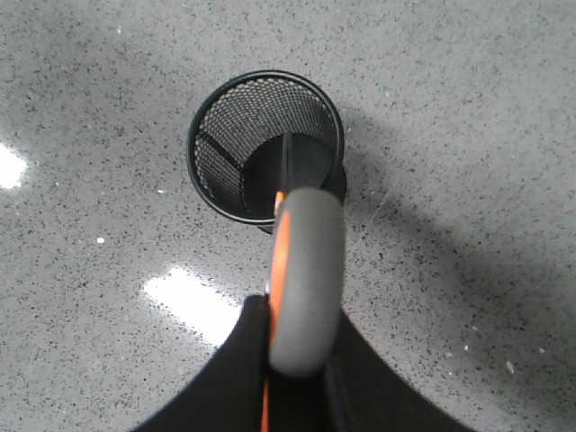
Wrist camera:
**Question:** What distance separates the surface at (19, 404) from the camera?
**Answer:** Approx. 33.5cm

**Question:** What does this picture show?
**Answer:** It shows a grey and orange object held over a speckled grey surface, next to a black mesh cup.

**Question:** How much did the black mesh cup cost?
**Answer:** I can't tell from the photo.

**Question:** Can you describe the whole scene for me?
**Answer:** A round black mesh cup stands on a speckled grey surface with bright patches of reflected light. A blurry grey and orange object is held close to the camera, with a thin dark part pointing toward the cup. The rest of the surface is mostly clear.

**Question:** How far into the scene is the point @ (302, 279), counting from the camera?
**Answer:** Approx. 7.2cm

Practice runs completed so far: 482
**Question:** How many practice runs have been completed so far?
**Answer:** 482 practice runs have been completed so far.

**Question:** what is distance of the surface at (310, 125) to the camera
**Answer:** Approx. 30.4cm

